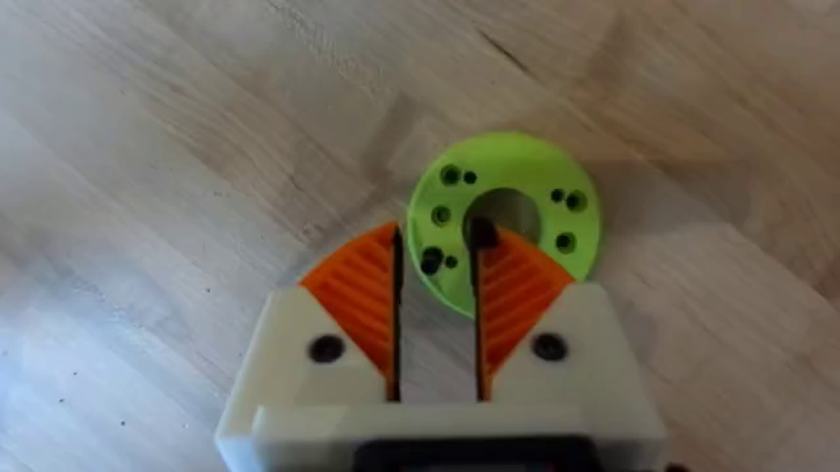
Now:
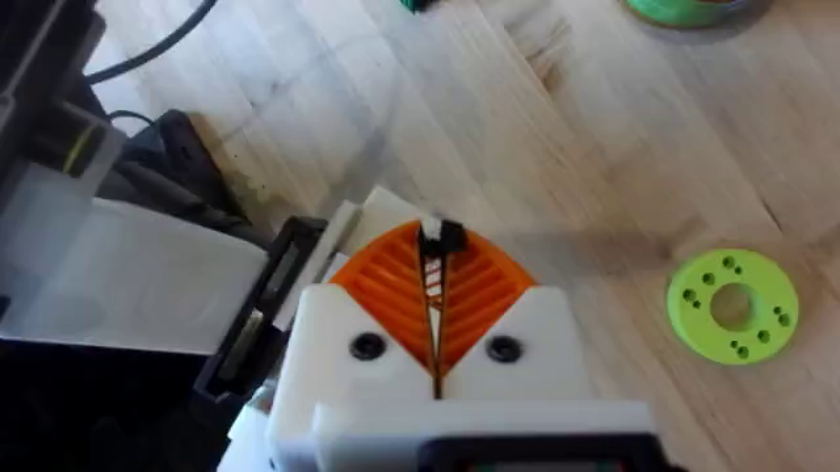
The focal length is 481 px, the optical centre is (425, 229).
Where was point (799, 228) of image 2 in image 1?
[553, 60]
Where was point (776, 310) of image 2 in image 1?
[556, 196]
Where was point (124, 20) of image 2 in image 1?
out of view
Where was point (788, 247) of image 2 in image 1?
[546, 95]
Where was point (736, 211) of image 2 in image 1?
[455, 68]
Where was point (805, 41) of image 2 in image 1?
out of view
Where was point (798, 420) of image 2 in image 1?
[648, 349]
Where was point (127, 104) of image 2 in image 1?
out of view
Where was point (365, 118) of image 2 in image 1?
out of view
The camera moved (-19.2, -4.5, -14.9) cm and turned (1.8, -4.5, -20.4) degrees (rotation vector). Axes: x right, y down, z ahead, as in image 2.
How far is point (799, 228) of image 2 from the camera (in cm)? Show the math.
Match in image 1: (553, 60)
Lens distortion: small
With the camera's turn undone = (553, 60) rotated by (-1.8, 4.5, 20.4) degrees = (642, 135)
Shift in x = 642 - 799 = -157 px
Pixels from centre = 642 - 425 = 217 px
Depth = (focal length * move right - pixels from centre * move ahead) / shift = (481 * (-19.2) - 217 * (-14.9)) / (-157) = (-9235.2 - (-3233.3)) / (-157) = -6001.9 / (-157) = 38.2 cm
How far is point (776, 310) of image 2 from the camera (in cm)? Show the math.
Match in image 1: (556, 196)
Lens distortion: small
With the camera's turn undone = (556, 196) rotated by (-1.8, 4.5, 20.4) degrees = (597, 266)
Shift in x = 597 - 776 = -179 px
Pixels from centre = 597 - 425 = 172 px
Depth = (focal length * move right - pixels from centre * move ahead) / shift = (481 * (-19.2) - 172 * (-14.9)) / (-179) = (-9235.2 - (-2562.8)) / (-179) = -6672.4 / (-179) = 37.3 cm
